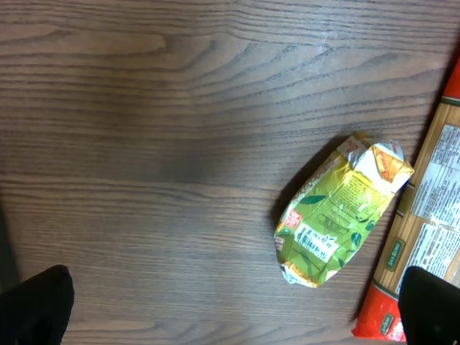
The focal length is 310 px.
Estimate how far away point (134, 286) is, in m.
0.324
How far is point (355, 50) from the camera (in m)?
0.251
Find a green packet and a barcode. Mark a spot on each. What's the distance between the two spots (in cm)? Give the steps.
Green packet: pixel (339, 202), depth ≈ 24.4 cm
Barcode: pixel (320, 244), depth ≈ 26.2 cm
Offset in the image plane ≈ 3.8 cm
Depth offset = 26.2 - 24.4 = 1.8 cm
Straight-line distance = √(offset in the image plane² + depth offset²) = √(3.8² + 1.8²) = 4.2 cm
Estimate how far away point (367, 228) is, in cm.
25.2
